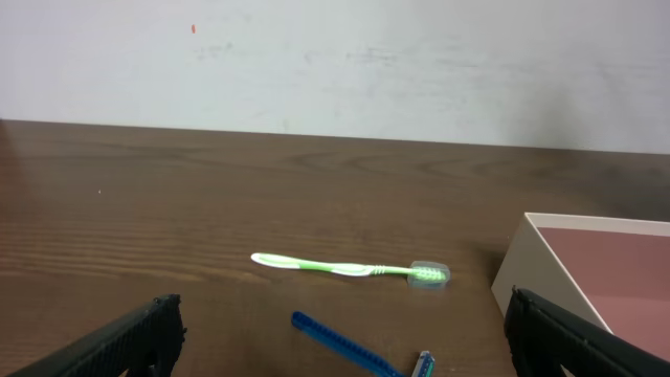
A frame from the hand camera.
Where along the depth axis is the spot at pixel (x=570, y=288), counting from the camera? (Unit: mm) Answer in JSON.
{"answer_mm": 223}

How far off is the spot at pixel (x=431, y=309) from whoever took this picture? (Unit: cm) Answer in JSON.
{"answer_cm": 30.4}

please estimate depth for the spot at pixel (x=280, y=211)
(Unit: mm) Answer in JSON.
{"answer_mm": 419}

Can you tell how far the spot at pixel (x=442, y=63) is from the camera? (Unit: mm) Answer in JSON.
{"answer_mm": 554}

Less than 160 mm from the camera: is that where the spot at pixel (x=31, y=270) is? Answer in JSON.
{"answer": false}

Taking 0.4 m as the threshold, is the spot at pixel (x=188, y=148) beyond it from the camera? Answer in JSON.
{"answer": true}

